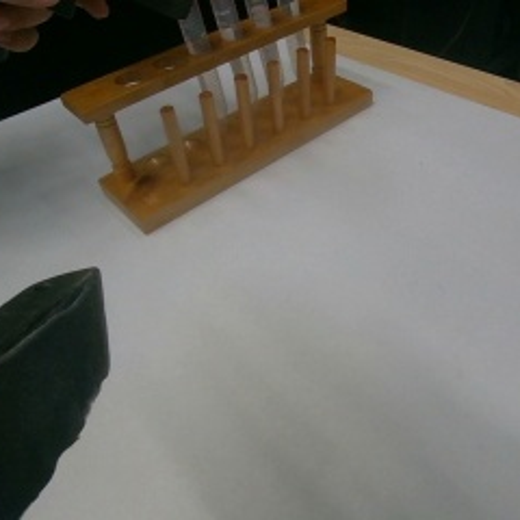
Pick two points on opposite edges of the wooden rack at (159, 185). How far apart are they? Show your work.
Physical span ≈ 19.6 cm
Opposite edges: (111, 160), (334, 58)
Span in the image = √((334 − 111)² + (160 − 58)²) = 245 px
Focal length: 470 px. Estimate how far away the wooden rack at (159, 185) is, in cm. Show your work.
Depth = focal length × physical span ÷ span in the image = 470 × 19.6 ÷ 245 = 37.6 cm
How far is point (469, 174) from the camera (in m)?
0.35
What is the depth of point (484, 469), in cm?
20.8
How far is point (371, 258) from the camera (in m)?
0.30
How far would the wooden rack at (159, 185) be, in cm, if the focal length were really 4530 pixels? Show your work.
Depth = focal length × physical span ÷ span in the image = 4530 × 19.6 ÷ 245 = 362.4 cm
